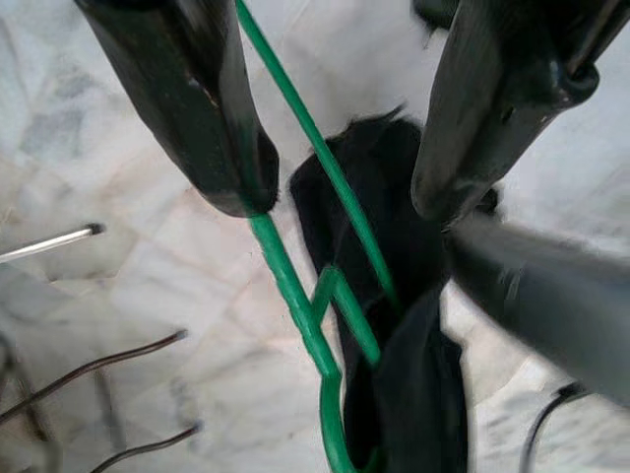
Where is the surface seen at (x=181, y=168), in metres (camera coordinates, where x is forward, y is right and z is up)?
(0.073, -0.024, 0.014)

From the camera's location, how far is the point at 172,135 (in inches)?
2.50

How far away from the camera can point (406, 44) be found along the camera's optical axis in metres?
0.68

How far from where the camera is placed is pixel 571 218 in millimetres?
808

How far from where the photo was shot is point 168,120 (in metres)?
0.06

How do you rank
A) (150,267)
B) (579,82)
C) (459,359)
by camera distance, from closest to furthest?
1. (579,82)
2. (459,359)
3. (150,267)

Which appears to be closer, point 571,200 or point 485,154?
point 485,154

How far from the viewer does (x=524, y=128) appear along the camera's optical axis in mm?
65

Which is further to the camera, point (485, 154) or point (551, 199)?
point (551, 199)

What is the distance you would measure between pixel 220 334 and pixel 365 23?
798 mm

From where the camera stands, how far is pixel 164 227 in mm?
896

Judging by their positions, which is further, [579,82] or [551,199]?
[551,199]

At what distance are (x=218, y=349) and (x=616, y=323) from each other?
3.192 ft

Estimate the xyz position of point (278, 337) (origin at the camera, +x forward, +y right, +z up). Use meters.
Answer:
(1.034, -0.088, -0.247)

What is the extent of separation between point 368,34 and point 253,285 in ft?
1.94

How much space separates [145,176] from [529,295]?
790 millimetres

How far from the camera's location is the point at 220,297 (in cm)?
97.7

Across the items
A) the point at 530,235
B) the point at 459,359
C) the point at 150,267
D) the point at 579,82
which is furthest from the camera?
the point at 150,267

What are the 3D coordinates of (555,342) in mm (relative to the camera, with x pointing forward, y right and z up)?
(263, 166, -67)

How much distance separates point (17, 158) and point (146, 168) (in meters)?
0.28

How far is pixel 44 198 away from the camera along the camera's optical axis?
0.88 metres

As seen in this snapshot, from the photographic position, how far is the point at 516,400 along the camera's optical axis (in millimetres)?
1055

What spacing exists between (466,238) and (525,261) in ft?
0.20
